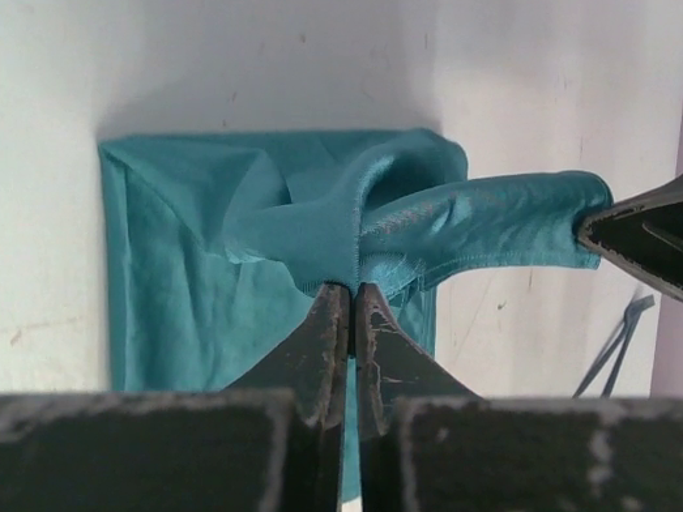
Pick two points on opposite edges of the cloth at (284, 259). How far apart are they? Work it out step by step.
True size ≈ 24.8 cm
Edges: (109, 264), (589, 252)
Apparent size = √((589 − 109)² + (264 − 252)²) = 480 px
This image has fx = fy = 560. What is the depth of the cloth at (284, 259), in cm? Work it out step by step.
Depth = focal length × true size ÷ apparent size = 560 × 24.8 ÷ 480 = 28.9 cm
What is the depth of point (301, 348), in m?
0.10
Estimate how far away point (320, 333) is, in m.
0.10
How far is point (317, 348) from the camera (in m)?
0.10
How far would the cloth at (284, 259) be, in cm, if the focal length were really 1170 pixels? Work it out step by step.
Depth = focal length × true size ÷ apparent size = 1170 × 24.8 ÷ 480 = 60.5 cm
